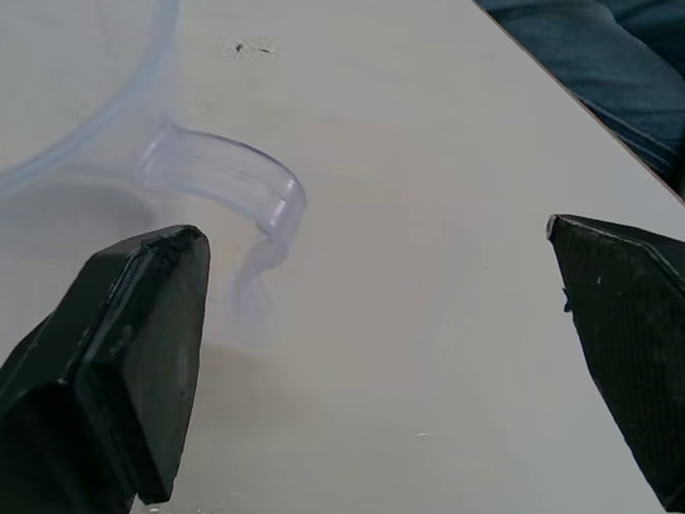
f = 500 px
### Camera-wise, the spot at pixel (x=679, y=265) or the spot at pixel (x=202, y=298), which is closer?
That would be the spot at pixel (x=679, y=265).

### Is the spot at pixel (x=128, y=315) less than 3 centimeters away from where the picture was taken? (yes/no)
no

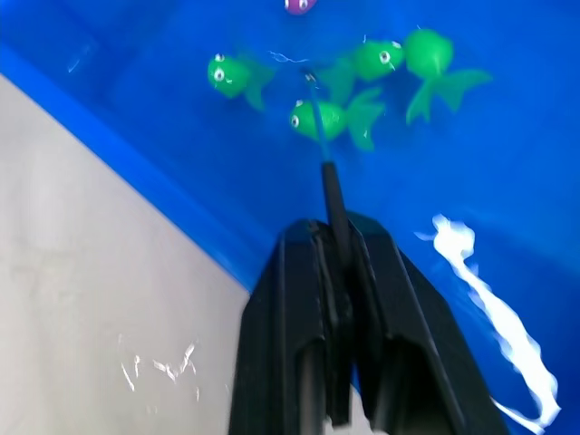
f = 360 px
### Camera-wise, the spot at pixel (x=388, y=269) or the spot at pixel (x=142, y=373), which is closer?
That would be the spot at pixel (x=388, y=269).

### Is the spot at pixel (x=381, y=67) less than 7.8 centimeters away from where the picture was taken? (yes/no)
no

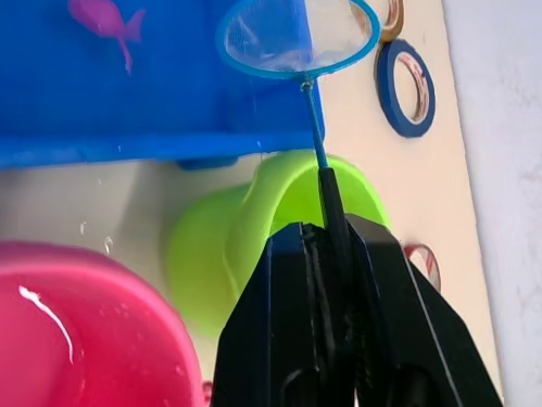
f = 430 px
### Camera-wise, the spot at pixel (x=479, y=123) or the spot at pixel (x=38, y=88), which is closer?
That would be the spot at pixel (x=38, y=88).

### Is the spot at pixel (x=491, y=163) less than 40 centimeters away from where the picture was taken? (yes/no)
no

